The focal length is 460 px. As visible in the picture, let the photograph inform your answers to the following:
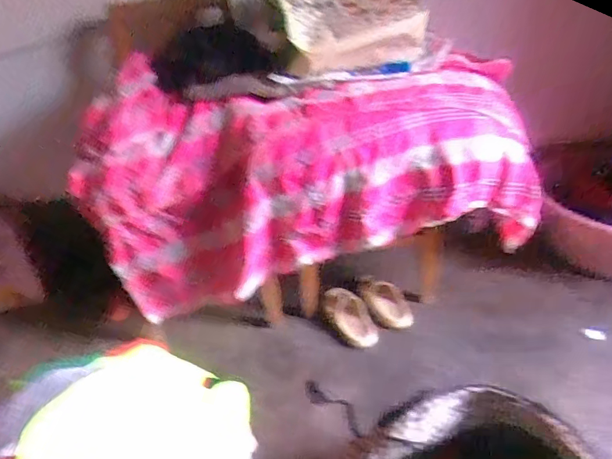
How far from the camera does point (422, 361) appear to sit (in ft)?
3.920

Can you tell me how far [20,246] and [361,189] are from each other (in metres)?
1.084

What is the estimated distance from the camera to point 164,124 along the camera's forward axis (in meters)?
1.044

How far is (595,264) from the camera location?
1.282 m

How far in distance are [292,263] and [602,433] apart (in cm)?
72.7

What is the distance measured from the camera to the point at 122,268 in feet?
3.622

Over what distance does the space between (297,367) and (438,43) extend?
92.6 cm

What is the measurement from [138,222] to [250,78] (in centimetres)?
42.3

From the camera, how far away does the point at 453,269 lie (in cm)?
142.7

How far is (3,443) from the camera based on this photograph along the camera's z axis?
0.435m

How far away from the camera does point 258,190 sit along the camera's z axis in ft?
3.380

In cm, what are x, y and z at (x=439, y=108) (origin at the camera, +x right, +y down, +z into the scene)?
(28.2, -25.6, 99.5)

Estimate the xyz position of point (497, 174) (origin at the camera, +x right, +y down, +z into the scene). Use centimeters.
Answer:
(41.6, -12.1, 102.9)

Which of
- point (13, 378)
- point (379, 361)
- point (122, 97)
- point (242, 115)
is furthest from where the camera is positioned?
point (13, 378)

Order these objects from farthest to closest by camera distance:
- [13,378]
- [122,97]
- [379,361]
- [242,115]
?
1. [13,378]
2. [379,361]
3. [122,97]
4. [242,115]

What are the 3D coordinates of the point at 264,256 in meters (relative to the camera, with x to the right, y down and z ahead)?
(-0.097, 0.063, 1.076)

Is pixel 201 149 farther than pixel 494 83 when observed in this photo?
No

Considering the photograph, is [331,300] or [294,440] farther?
[331,300]

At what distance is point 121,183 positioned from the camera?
39.66 inches

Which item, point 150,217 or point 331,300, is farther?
point 331,300

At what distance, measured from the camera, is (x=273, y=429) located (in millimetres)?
1003

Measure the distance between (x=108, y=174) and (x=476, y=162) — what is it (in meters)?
0.798

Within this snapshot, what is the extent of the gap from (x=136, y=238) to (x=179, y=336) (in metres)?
0.298
